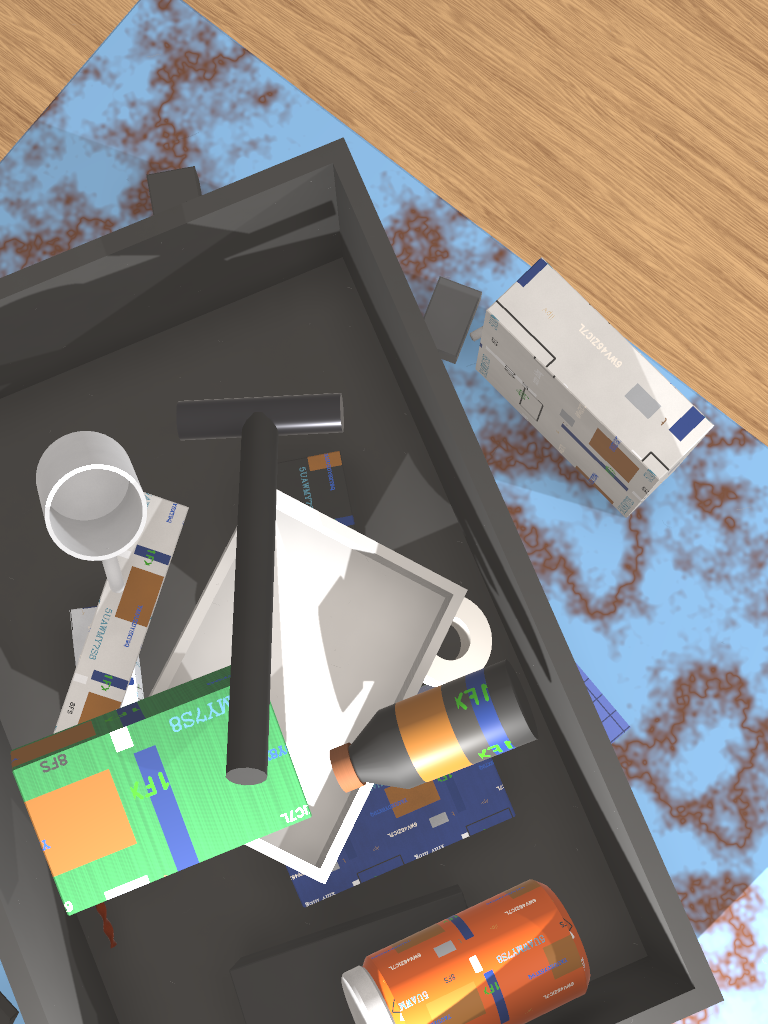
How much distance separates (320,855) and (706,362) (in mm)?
1108

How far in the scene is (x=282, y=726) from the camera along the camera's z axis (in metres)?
1.242

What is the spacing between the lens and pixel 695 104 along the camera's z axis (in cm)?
221.9

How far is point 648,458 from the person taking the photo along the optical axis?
47.94 inches

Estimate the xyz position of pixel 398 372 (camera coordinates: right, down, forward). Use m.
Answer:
(0.011, -0.103, 1.361)

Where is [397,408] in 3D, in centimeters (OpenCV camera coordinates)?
(1.0, -7.9, 140.2)

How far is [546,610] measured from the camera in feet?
3.807

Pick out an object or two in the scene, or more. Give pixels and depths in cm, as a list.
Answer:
- block [451, 316]: 139.1 cm

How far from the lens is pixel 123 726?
3.704ft

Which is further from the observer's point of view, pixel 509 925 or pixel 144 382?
pixel 144 382

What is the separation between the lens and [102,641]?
4.097ft

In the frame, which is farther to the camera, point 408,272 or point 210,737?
point 408,272

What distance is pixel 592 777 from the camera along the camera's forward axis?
120.4cm

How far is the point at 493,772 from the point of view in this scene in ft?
4.255

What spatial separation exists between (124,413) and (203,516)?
10.1 centimetres

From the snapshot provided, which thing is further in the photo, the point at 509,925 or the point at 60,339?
the point at 60,339

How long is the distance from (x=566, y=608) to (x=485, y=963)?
0.311 metres

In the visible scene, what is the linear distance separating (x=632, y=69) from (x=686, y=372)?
0.380m
